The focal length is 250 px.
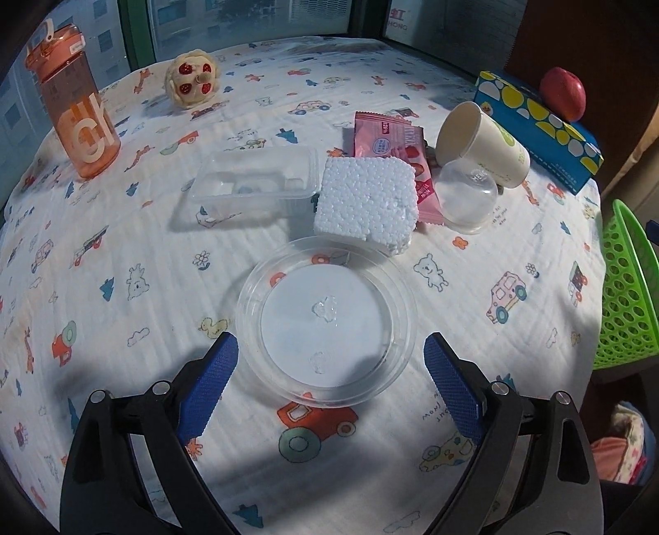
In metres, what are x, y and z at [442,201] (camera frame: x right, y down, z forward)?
(0.092, -0.053, 0.191)

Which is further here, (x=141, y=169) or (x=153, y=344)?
(x=141, y=169)

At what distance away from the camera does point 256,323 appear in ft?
0.452

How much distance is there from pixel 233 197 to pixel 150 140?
20.3cm

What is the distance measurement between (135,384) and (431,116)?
0.415 metres

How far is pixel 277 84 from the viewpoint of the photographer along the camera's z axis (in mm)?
303

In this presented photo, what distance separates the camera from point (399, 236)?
0.143m

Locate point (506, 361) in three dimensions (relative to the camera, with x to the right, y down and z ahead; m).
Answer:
(0.116, 0.063, 0.131)

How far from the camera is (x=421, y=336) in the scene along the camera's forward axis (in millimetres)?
141

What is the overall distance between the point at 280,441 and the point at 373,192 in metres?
0.153

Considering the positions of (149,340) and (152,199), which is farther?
(152,199)

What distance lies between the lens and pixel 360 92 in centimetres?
29.8

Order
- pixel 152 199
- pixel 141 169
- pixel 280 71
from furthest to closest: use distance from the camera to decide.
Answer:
1. pixel 280 71
2. pixel 141 169
3. pixel 152 199

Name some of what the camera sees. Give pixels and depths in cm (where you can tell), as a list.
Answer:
- round clear lid (325, 319)
- tablecloth (123, 255): 15.0 cm

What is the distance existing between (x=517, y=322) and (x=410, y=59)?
2.122 ft

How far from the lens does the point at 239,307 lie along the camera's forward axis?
0.141m

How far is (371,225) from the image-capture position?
14.5 centimetres

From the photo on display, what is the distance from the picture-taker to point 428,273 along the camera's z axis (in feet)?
0.531
